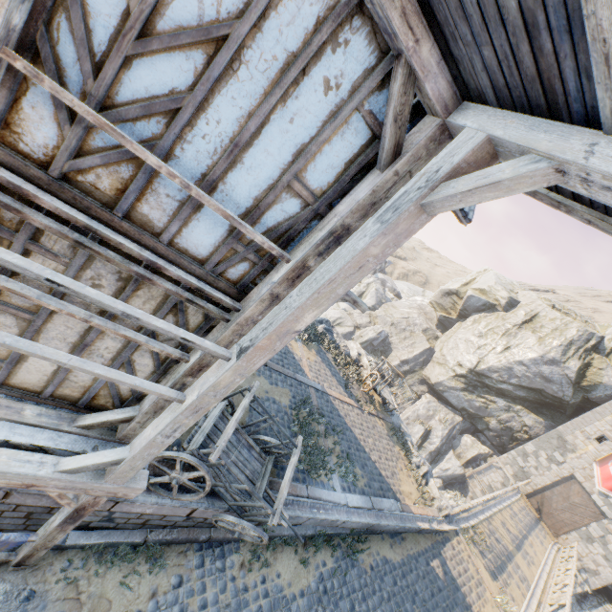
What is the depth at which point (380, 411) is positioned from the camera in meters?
15.0

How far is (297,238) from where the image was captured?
3.46 m

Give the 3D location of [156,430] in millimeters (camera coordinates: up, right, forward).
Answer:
(-1497, -1796, 3672)

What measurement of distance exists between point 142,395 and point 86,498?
1.48 metres

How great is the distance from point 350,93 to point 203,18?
4.07ft

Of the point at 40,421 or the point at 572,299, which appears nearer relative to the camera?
the point at 40,421

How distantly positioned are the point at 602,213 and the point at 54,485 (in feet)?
20.5

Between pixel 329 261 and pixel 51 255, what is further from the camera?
pixel 51 255

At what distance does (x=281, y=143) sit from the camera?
282 cm

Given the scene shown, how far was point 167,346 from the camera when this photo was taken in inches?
150

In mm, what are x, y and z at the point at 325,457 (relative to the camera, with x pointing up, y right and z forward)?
(-4740, 613, 9570)

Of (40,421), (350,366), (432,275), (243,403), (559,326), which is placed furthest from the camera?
(432,275)

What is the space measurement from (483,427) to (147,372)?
109 feet

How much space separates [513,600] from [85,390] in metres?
17.3

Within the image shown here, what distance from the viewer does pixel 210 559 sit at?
705 centimetres

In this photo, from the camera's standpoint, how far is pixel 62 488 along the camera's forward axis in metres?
3.94

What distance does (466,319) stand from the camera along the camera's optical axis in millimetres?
35656

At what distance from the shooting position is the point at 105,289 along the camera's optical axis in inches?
133

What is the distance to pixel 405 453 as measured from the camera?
1368cm

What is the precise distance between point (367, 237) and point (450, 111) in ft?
4.18

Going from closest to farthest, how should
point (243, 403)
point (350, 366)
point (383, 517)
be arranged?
1. point (243, 403)
2. point (383, 517)
3. point (350, 366)

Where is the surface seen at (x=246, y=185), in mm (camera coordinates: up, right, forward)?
(1171, -583, 2986)

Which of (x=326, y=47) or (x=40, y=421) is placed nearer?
(x=326, y=47)
